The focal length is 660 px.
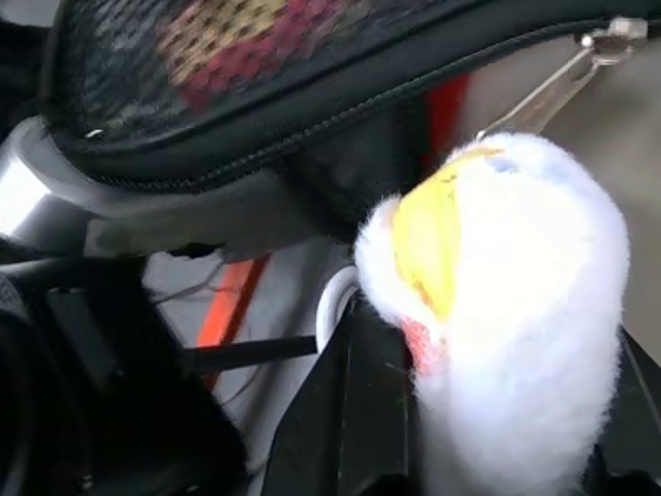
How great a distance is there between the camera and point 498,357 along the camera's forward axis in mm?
60

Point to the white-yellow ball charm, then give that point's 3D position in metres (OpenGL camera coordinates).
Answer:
(500,335), at (0.016, -0.008, -0.060)

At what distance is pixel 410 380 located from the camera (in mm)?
69

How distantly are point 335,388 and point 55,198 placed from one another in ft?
0.94

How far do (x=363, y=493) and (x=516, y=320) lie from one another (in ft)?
0.07

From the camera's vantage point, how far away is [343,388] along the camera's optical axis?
2.76 inches

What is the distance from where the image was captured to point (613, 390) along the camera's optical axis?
64 millimetres

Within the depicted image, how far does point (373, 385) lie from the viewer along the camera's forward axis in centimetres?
6.9

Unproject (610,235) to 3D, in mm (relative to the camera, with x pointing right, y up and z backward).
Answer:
(28, 1, -63)

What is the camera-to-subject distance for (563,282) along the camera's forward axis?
59mm

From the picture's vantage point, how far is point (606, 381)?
6.3 centimetres

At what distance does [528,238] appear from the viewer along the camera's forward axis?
0.200 ft

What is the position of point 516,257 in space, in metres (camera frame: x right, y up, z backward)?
(0.018, -0.001, -0.060)

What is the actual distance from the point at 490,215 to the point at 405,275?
1.2cm
